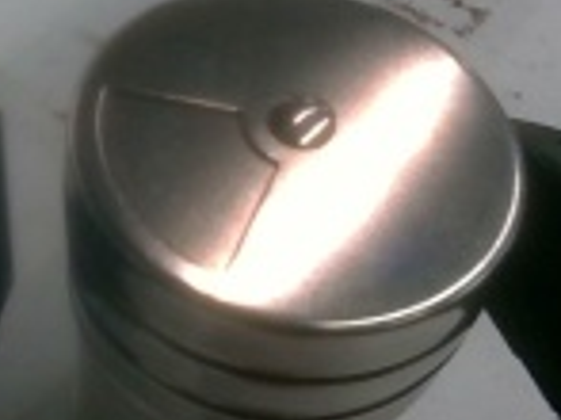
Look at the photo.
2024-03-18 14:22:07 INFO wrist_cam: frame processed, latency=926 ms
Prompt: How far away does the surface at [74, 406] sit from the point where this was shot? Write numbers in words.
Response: Thirteen centimetres.

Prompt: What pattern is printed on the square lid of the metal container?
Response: The lid is round, not square, and it is plain metal with no printed pattern.

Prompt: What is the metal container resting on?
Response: A pale, whitish surface

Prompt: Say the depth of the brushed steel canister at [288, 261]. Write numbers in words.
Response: Six centimetres.

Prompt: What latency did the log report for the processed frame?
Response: 926 ms

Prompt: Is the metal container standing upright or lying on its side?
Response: It is standing upright.

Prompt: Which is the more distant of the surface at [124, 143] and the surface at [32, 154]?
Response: The surface at [32, 154].

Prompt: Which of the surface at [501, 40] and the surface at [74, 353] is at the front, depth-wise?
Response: The surface at [74, 353].

